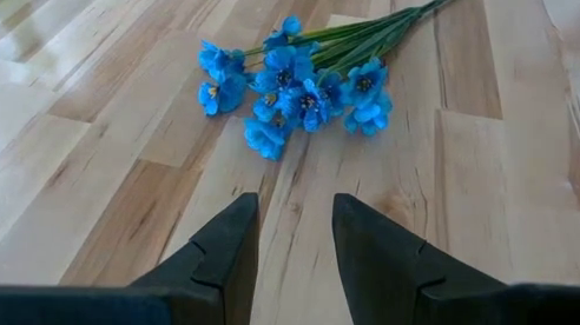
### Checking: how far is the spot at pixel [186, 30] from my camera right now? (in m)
I'd say 0.317 m.

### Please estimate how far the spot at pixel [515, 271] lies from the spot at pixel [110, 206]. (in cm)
They're about 21.2 cm apart.

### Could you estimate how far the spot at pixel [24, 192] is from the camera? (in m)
Maybe 0.211 m.

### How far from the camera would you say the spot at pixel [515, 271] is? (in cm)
Close to 19.4 cm.

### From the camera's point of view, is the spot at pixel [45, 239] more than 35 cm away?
Nope.

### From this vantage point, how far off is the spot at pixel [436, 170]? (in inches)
It's 9.1 in away.

